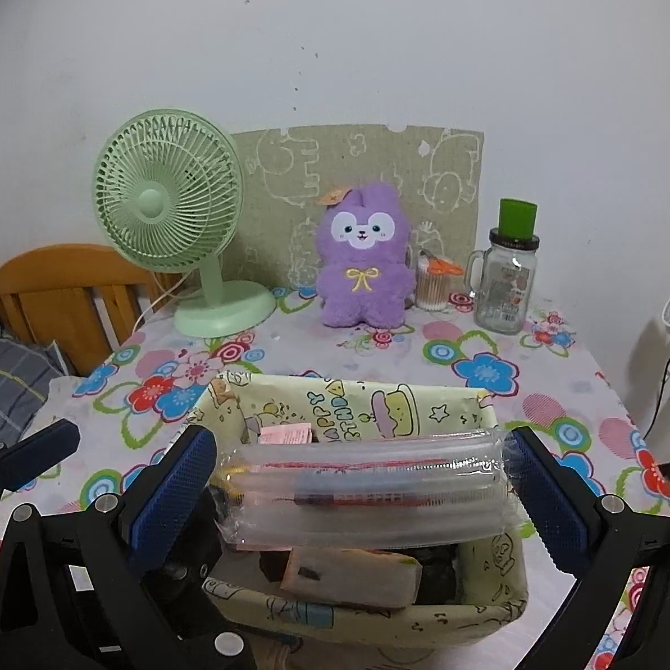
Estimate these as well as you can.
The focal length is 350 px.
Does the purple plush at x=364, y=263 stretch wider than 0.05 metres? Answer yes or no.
yes
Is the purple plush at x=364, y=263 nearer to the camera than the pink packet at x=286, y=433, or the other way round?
The pink packet, it seems.
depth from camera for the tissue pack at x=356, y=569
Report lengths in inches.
4.5 inches from the camera.
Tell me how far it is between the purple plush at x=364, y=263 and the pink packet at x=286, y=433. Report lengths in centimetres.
~29.3 centimetres
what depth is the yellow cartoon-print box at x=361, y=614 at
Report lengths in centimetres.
Depth: 10.2 centimetres.
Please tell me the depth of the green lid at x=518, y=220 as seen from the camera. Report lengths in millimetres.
Roughly 400 millimetres.
